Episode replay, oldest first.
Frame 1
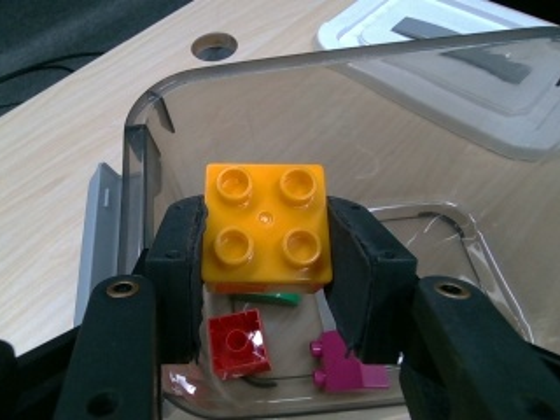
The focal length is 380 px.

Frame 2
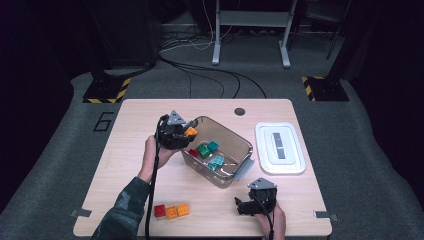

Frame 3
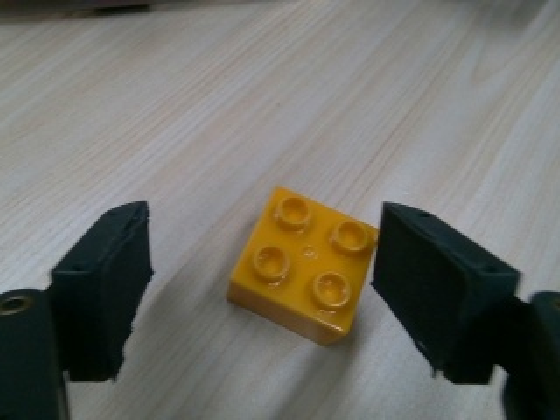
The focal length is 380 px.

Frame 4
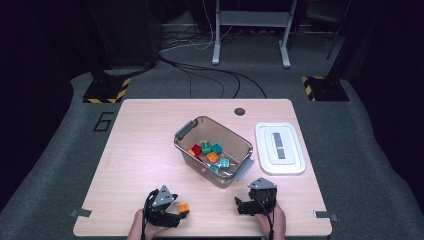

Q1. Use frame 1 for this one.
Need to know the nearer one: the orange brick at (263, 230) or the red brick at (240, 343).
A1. orange brick

